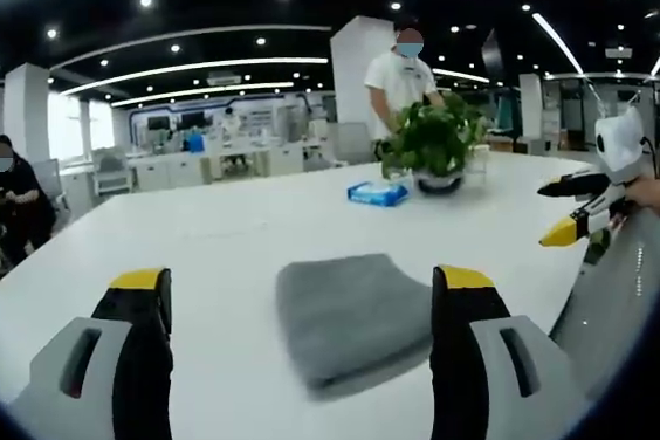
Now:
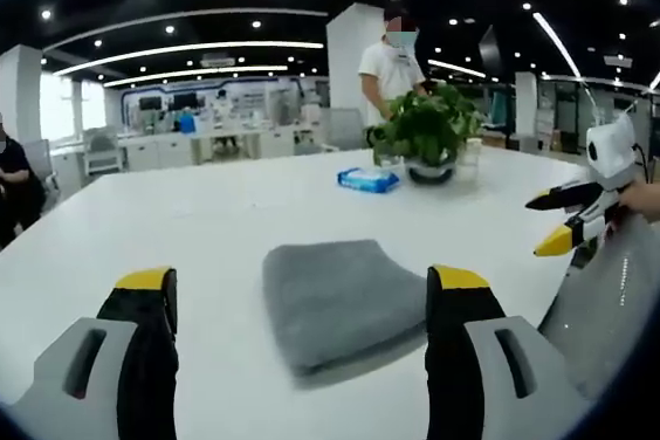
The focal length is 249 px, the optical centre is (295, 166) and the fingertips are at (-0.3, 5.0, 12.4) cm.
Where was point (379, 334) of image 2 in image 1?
[390, 345]
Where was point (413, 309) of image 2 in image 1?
[424, 319]
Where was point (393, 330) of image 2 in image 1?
[404, 341]
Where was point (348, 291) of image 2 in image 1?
[359, 305]
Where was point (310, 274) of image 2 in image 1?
[322, 289]
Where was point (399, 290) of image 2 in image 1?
[410, 302]
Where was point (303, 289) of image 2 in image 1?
[315, 305]
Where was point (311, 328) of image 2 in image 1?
[324, 342]
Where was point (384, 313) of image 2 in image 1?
[395, 324]
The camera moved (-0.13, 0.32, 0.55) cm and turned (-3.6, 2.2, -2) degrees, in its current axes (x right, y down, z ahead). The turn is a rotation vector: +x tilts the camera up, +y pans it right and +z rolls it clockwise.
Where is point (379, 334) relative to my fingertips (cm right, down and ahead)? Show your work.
Match in image 1: (390, 345)
Lens distortion: too large to triangulate
Estimated depth ≈ 18.9 cm
Right of the camera ≈ 8.1 cm
Down from the camera ≈ 16.2 cm
Offset = (right, down, depth) - fingertips = (8.1, 16.2, 18.9) - (-0.3, 5.0, 12.4) = (8.4, 11.2, 6.5) cm
Between the fingers? no
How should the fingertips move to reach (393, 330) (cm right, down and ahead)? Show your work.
Match in image 1: (404, 341)
Lens distortion: too large to triangulate
Estimated depth ≈ 19.1 cm
Right of the camera ≈ 9.6 cm
Down from the camera ≈ 16.2 cm
Offset = (right, down, depth) - fingertips = (9.6, 16.2, 19.1) - (-0.3, 5.0, 12.4) = (9.9, 11.2, 6.7) cm
Between the fingers? no
